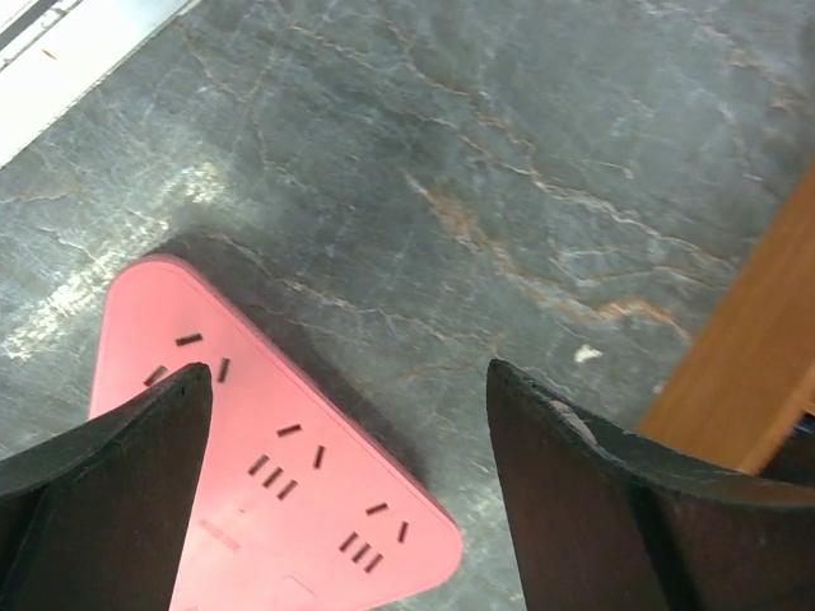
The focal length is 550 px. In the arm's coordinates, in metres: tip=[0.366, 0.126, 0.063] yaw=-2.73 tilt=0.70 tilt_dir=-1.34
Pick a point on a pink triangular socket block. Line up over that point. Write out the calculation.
Pink triangular socket block: at (320, 533)
Going straight down, the gripper lands at: (326, 332)
Error right in the image ~ -0.006 m
Error up in the image ~ -0.059 m
Image right, in the arm's axes = (cos(yaw), sin(yaw)) = (cos(-2.73), sin(-2.73)) = (-0.916, -0.400)
Image up, in the arm's axes = (-sin(yaw), cos(yaw)) = (0.400, -0.916)
Move = error right * image right + error up * image up = -0.006 * (-0.916, -0.400) + (-0.059) * (0.400, -0.916) = (-0.018, 0.056) m
Target = tip + move = (0.366, 0.126) + (-0.018, 0.056) = (0.348, 0.182) m
Distance to move = sqrt((-0.018)**2 + 0.056**2) = 0.059 m
Lined up before moving (within 0.02 m)? 0.059 >= 0.02, so no
